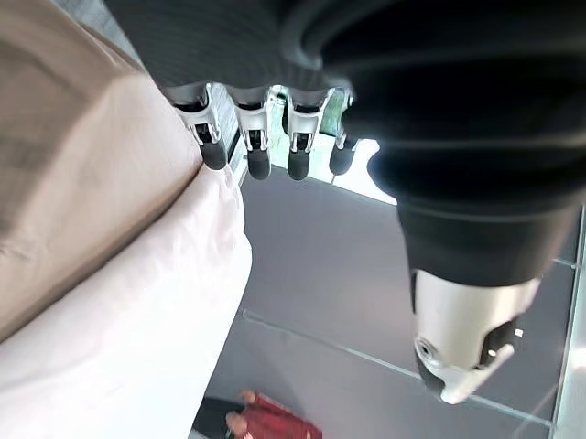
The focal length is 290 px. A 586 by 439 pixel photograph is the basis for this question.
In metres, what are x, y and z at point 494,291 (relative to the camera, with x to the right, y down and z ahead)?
(0.052, 0.015, 0.077)

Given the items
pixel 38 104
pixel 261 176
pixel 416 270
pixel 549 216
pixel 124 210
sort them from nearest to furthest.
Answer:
pixel 549 216, pixel 416 270, pixel 261 176, pixel 38 104, pixel 124 210

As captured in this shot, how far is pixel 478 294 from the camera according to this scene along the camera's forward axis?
0.260ft

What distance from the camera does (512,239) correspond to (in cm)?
6.6

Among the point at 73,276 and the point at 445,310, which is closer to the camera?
the point at 445,310

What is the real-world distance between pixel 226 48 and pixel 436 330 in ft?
0.335

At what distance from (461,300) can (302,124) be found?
0.392 ft

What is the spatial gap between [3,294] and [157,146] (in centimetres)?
20.7

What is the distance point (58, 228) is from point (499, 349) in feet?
1.034

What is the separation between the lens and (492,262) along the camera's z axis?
0.071 metres

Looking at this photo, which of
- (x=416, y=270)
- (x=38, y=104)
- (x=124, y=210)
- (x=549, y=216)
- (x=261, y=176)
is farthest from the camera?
(x=124, y=210)

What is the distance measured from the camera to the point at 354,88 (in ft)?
0.206

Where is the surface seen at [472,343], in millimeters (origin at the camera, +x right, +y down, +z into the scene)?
(55, 34, 91)

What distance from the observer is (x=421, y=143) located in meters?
0.060

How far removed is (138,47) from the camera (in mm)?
74

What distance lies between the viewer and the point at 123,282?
11.93 inches

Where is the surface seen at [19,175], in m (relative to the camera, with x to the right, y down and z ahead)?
(-0.220, -0.048, 0.224)

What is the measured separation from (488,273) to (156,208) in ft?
1.210

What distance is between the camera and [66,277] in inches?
10.29

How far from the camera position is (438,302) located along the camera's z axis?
0.291ft

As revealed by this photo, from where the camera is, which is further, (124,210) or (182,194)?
(182,194)

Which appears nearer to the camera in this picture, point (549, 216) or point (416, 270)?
point (549, 216)

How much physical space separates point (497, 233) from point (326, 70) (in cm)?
5.3
